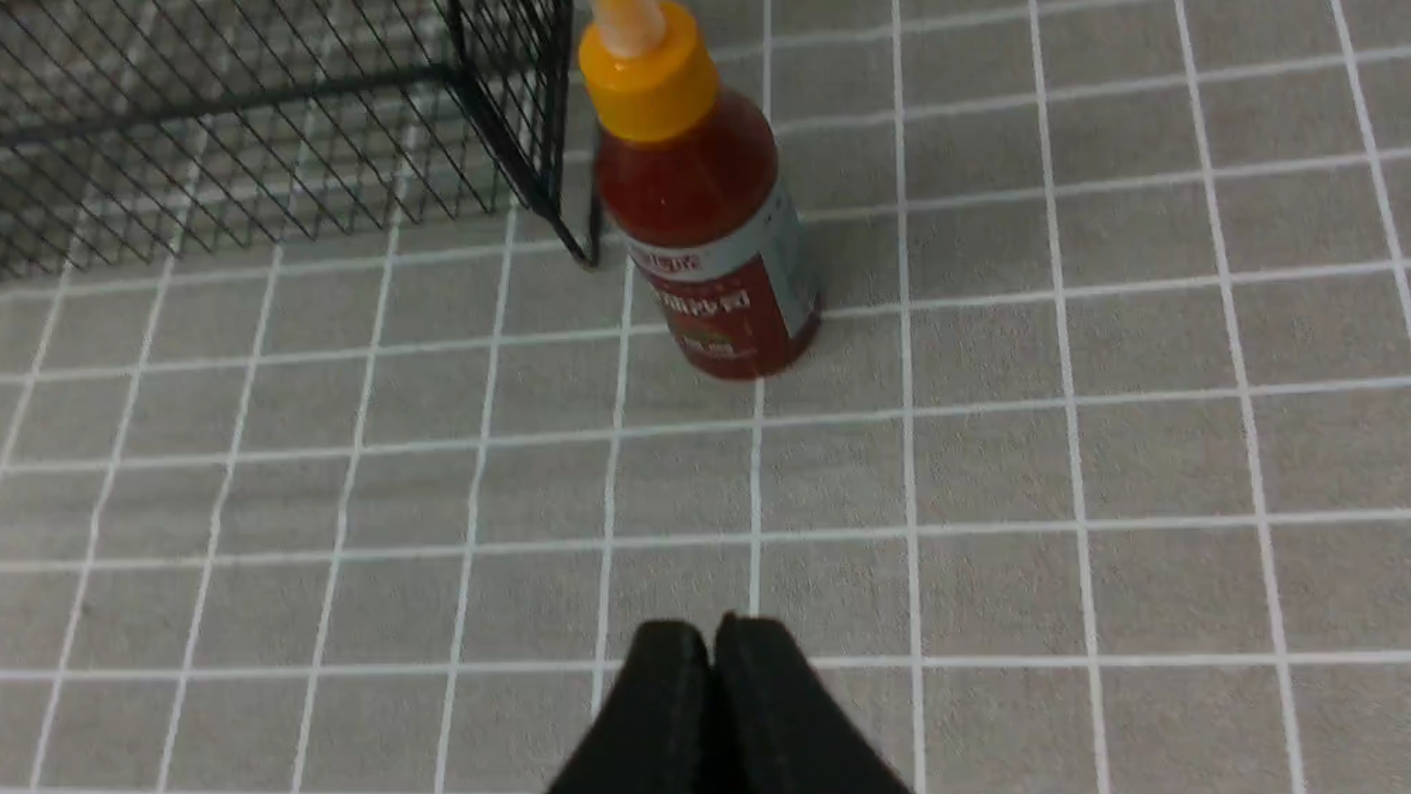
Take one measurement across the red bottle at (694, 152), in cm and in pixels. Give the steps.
Physical size ≈ 5.0 cm
Edge pixels: (602, 203), (764, 115)
Size in pixels = sqrt((764 - 602)^2 + (203 - 115)^2) = 184 px
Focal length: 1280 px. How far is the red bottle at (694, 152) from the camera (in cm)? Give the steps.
Distance from the camera = focal length * physical size / size in pixels = 1280 * 5.0 / 184 = 34.8 cm
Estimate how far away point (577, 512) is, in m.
0.424
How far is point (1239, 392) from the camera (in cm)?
38.1
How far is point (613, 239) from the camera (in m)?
0.465
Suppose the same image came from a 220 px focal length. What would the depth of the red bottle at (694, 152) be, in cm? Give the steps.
Distance from the camera = focal length * physical size / size in pixels = 220 * 5.0 / 184 = 6.0 cm
